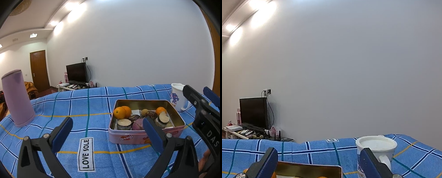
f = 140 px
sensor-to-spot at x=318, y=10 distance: 151 centimetres
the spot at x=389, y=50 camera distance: 114 centimetres
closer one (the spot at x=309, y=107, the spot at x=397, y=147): The spot at x=397, y=147
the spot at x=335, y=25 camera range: 140 centimetres
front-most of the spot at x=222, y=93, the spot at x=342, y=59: The spot at x=342, y=59
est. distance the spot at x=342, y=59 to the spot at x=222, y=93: 334 centimetres
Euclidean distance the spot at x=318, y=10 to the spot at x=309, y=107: 123 centimetres
